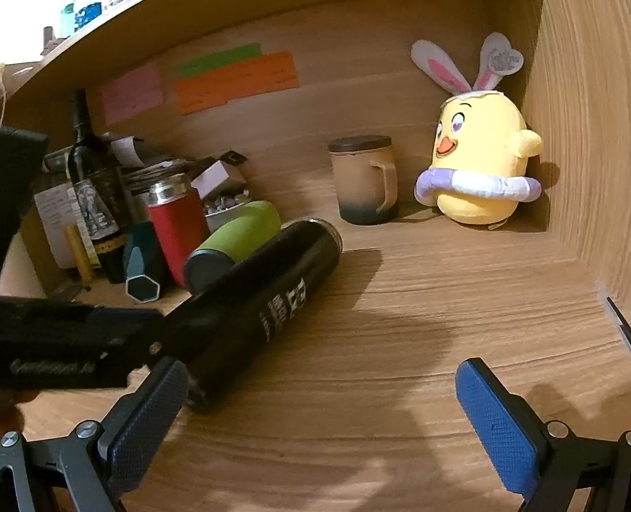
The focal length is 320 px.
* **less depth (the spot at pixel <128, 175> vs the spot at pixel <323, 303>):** spot at pixel <323, 303>
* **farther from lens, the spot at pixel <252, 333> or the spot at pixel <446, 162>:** spot at pixel <446, 162>
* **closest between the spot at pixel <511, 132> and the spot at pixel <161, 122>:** spot at pixel <511, 132>
